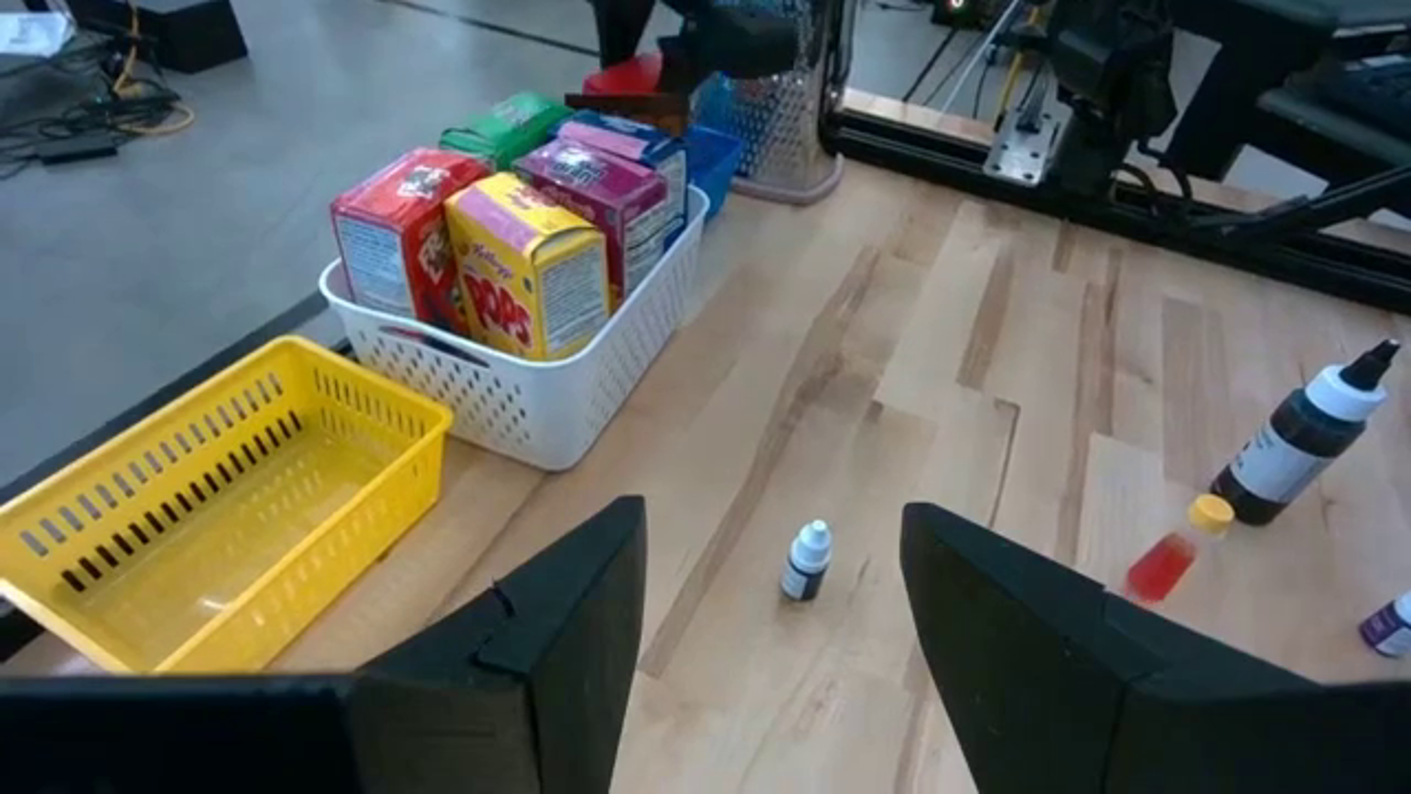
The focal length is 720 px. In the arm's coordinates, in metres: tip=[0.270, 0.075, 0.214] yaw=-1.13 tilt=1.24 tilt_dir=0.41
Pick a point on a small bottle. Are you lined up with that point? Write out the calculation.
Small bottle: pixel (1315, 426)
Where the gripper would land if lowered vertically: below the image
Offset right in the image ≈ 0.306 m
Offset up in the image ≈ 0.196 m
Image right, in the arm's axes = (cos(yaw), sin(yaw)) = (cos(-1.13), sin(-1.13)) = (0.427, -0.904)
Image up, in the arm's axes = (-sin(yaw), cos(yaw)) = (0.904, 0.427)
Move = offset right * image right + offset up * image up = 0.306 * (0.427, -0.904) + 0.196 * (0.904, 0.427) = (0.308, -0.193) m
Goal = tip + move = (0.270, 0.075) + (0.308, -0.193) = (0.578, -0.118) m
Distance to move = sqrt(0.308^2 + (-0.193)^2) = 0.363 m
Lined up (within 0.02 m)? 0.363 >= 0.02, so no
